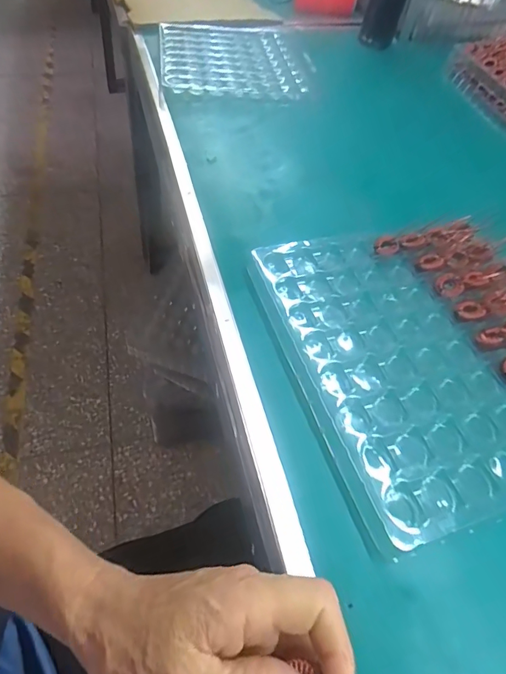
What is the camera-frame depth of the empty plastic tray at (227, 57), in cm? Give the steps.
Opposite edges: (159, 60), (314, 67)
True size parallel to the image plane ≈ 30.7 cm
Apparent size = sqrt((314 - 159)^2 + (67 - 60)^2) = 155 px
Focal length ≈ 420 px
Depth = focal length * true size / apparent size = 420 * 30.7 / 155 = 83.2 cm
